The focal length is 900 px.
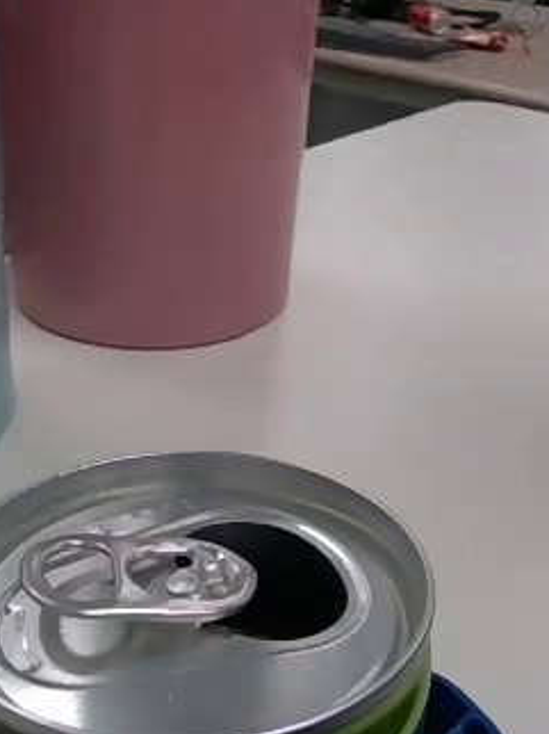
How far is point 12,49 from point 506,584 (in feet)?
0.929

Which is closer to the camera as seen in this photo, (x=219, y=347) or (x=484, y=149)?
(x=219, y=347)

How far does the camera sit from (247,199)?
408mm

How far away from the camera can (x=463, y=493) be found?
33.9 centimetres

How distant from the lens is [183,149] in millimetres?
378

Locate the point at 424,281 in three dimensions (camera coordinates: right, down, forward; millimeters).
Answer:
(84, -48, 518)

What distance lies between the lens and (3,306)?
13.46 inches

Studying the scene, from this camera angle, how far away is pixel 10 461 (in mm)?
338

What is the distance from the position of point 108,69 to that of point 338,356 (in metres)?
0.167

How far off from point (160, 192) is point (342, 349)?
4.65 inches

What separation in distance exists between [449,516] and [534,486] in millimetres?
42

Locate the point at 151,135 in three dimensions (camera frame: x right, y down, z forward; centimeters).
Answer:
(-5.2, -9.6, 37.2)

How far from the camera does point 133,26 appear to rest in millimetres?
349

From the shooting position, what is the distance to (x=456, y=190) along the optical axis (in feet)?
2.187

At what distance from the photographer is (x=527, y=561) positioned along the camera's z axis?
1.007ft

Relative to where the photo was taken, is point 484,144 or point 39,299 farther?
point 484,144
